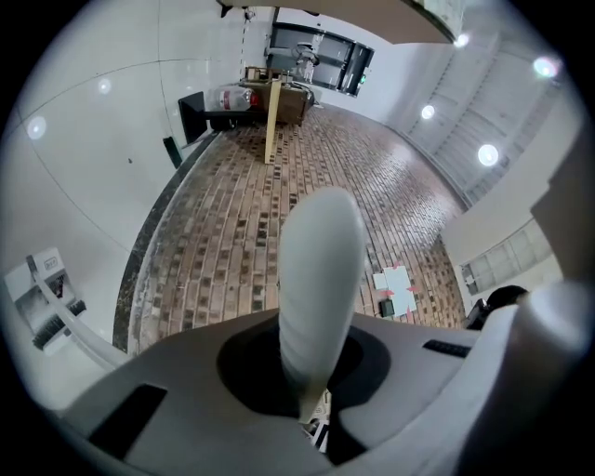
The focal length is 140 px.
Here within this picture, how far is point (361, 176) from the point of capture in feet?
4.298

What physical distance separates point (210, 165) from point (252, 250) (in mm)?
851

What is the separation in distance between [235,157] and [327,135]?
1444 mm

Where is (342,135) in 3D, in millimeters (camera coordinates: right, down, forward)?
(714, -1614, 1951)

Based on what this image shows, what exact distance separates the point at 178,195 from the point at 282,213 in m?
0.724

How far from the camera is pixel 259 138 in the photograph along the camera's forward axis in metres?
1.338

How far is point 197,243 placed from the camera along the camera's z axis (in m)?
0.636

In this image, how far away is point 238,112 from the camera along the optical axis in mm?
905

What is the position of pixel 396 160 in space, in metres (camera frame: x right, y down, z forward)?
(1.699, -1.288, 1.983)

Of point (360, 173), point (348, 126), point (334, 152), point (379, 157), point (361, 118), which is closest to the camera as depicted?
point (360, 173)

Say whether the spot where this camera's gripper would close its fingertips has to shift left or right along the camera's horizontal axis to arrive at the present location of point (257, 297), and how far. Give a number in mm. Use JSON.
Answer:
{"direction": "left", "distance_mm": 187}

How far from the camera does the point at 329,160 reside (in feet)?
4.389

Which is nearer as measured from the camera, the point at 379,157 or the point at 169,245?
the point at 169,245

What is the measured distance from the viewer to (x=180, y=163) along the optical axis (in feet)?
2.813

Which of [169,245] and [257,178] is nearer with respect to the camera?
[169,245]

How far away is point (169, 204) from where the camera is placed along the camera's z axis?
0.701m

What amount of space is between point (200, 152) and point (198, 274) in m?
1.100

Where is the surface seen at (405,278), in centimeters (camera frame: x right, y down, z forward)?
(70.9, 29.3, 77.5)

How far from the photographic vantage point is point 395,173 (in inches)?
63.77

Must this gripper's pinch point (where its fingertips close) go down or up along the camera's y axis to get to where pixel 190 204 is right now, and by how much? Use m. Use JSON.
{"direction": "up", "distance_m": 0.237}

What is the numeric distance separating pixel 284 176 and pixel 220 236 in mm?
663

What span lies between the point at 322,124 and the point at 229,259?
2.635 m

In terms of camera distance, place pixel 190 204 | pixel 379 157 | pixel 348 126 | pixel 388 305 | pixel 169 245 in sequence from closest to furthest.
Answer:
pixel 169 245 < pixel 388 305 < pixel 190 204 < pixel 379 157 < pixel 348 126

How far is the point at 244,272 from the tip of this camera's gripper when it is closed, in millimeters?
586

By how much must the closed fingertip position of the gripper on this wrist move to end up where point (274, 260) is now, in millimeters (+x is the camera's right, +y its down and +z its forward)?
(-126, 78, 571)

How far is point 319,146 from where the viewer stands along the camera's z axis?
148.2 cm

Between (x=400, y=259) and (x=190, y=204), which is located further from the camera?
(x=400, y=259)
